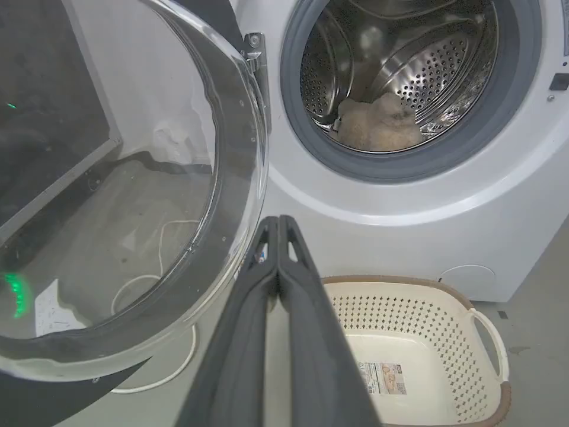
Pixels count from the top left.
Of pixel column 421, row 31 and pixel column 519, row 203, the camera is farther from pixel column 421, row 31.
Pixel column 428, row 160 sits 47.0cm from the camera.
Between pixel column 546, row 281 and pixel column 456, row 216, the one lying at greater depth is pixel column 546, row 281.
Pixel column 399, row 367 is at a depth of 55.6cm.
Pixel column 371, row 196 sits 51.8cm from the camera.
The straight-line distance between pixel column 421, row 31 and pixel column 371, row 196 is 45.3cm.
